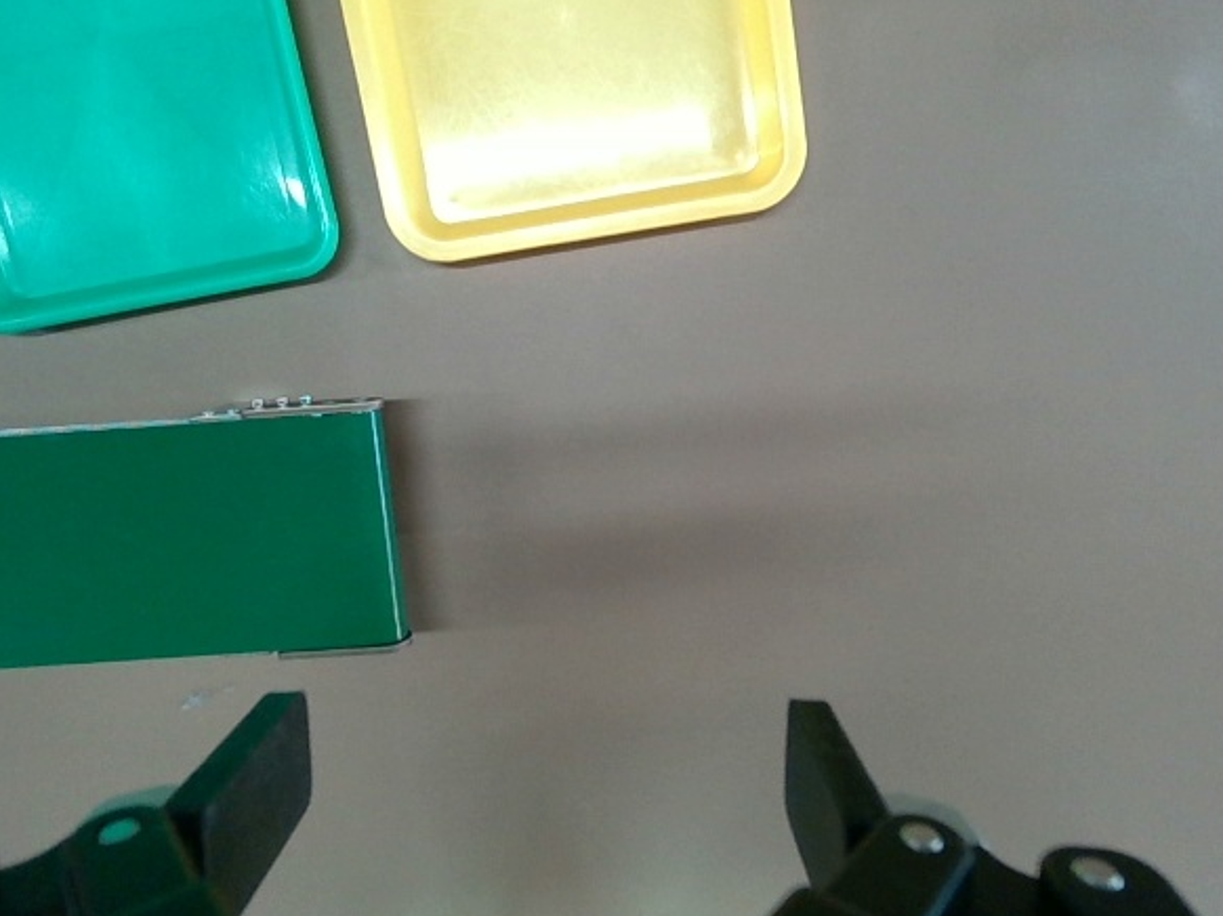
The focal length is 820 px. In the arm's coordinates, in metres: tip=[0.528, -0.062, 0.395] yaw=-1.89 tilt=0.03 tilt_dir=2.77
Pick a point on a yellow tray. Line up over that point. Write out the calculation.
Yellow tray: pixel (576, 78)
Where the gripper would land: (587, 426)
Error right in the picture ≈ -0.003 m
Error up in the picture ≈ 0.223 m
Picture right, in the arm's axes = (cos(yaw), sin(yaw)) = (cos(-1.89), sin(-1.89)) = (-0.314, -0.949)
Picture up, in the arm's axes = (-sin(yaw), cos(yaw)) = (0.949, -0.314)
Move = error right × picture right + error up × picture up = -0.003 × (-0.314, -0.949) + 0.223 × (0.949, -0.314) = (0.213, -0.067) m
Target = tip + move = (0.528, -0.062) + (0.213, -0.067) = (0.741, -0.129) m
Length of the move = √(0.213² + (-0.067)²) = 0.223 m
Already lined up (within 0.02 m)? 0.223 ≥ 0.02, so no
